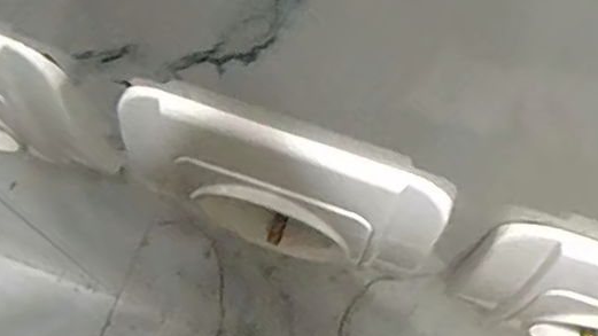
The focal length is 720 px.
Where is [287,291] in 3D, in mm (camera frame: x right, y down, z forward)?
(-11, 114, 655)

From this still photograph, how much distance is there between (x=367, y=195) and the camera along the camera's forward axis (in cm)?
15.5

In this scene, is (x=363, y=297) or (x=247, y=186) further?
(x=363, y=297)

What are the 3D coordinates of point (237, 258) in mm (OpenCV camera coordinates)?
(-57, 84, 657)

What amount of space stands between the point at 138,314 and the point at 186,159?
20.69 inches

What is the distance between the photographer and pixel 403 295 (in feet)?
2.129

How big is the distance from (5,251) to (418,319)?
39.0 cm

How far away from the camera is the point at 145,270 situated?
664 mm

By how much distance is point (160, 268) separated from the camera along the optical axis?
0.664 meters

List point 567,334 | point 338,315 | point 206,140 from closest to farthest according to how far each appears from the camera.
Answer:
point 206,140 → point 567,334 → point 338,315

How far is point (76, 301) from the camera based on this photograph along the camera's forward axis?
666 millimetres

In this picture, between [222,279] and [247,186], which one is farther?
[222,279]

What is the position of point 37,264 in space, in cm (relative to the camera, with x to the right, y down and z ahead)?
(-24.6, 9.1, 66.7)

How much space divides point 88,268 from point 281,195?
0.549 meters

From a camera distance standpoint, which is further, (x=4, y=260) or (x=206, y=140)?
(x=4, y=260)

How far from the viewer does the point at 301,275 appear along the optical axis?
0.656 metres

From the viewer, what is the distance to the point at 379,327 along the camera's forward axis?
25.46 inches

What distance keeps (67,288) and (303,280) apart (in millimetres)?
223

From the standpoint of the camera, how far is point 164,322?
657 mm

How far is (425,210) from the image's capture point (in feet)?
0.511

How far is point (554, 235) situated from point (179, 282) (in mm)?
546

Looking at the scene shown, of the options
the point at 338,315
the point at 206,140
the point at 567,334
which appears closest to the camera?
the point at 206,140

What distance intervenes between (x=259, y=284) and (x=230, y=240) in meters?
0.049
